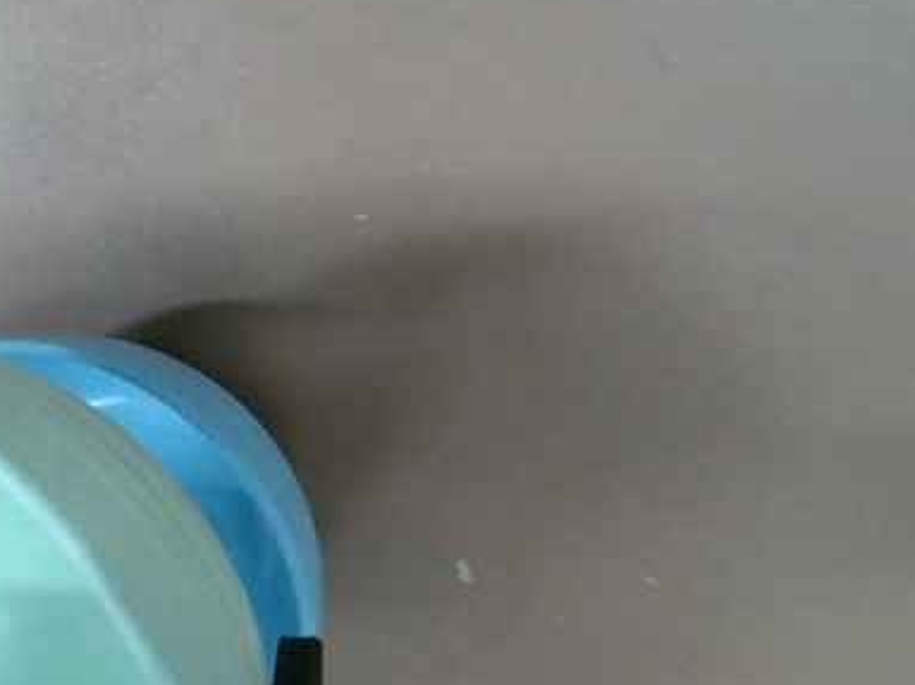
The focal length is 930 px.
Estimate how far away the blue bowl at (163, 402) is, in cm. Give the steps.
Physical span ~ 8.6 cm
Edges: (70, 337), (322, 605)
Apparent span = sqrt((322 - 70)**2 + (605 - 337)**2) = 368 px
Depth = focal length * physical span / apparent span = 930 * 8.6 / 368 = 21.7 cm
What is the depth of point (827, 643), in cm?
22.9
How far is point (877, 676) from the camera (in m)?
0.228
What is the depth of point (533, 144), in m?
0.217
